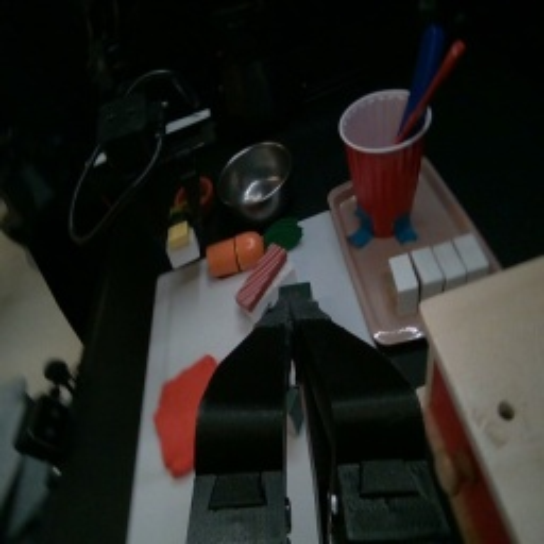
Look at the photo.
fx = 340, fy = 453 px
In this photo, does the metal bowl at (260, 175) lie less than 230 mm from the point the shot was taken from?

no

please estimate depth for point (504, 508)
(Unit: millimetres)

171 mm

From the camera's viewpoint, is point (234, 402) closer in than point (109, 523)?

yes

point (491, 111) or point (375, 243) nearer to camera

point (375, 243)

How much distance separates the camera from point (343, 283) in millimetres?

400 mm

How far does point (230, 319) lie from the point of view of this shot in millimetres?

416 mm

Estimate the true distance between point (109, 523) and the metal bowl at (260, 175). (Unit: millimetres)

398 mm

